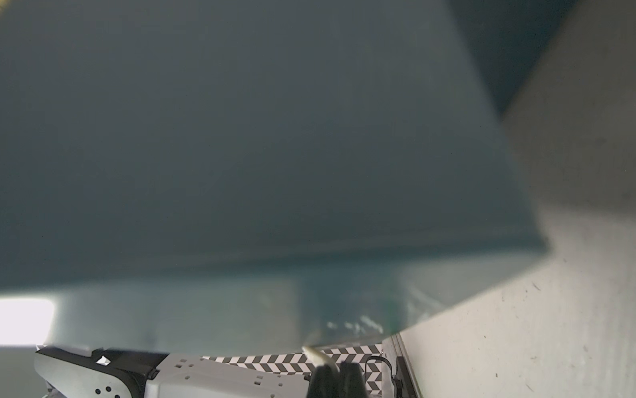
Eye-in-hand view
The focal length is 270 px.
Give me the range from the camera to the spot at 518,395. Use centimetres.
About 12.8 cm from the camera.

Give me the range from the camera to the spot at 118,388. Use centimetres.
About 31.9 cm from the camera.

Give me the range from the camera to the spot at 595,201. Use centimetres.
About 8.1 cm from the camera.

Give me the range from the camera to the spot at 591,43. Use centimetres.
About 7.8 cm from the camera.

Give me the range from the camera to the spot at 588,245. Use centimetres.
About 8.5 cm from the camera.

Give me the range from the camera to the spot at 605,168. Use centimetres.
About 7.7 cm from the camera.

